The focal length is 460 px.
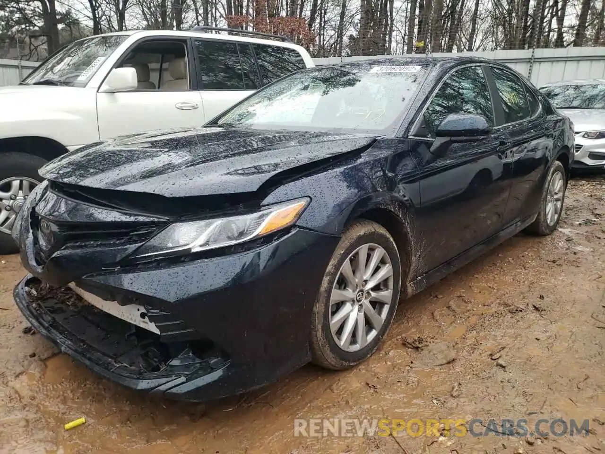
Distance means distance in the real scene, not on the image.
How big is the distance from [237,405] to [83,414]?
2.21ft

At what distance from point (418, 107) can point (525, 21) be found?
17106mm

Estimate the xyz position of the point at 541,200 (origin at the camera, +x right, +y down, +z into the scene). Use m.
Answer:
(2.13, -0.23, 4.11)

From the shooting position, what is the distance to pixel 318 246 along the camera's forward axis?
6.37 feet

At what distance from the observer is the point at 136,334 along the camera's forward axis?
1.93 m

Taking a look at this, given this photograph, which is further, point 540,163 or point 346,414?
point 540,163

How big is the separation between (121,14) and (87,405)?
21.2m

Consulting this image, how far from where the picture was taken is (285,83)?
351cm

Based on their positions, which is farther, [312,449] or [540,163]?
[540,163]

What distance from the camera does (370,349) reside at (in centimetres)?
241

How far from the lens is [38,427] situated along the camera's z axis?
6.38 feet

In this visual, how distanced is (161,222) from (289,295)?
580 mm

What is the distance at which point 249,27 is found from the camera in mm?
17891

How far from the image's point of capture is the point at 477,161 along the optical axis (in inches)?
117

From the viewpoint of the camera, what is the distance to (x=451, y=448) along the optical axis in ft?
6.10

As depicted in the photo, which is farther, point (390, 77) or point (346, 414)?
point (390, 77)

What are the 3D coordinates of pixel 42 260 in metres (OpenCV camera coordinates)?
(-1.15, 0.15, 2.05)

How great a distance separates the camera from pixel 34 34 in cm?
1814

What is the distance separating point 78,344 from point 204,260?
0.74 metres

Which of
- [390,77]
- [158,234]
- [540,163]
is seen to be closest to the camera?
[158,234]

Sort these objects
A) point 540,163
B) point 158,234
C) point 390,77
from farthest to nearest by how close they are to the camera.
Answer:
point 540,163
point 390,77
point 158,234

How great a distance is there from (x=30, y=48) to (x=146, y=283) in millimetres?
20699

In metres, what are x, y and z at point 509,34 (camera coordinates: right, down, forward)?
(7.79, -7.24, 17.34)
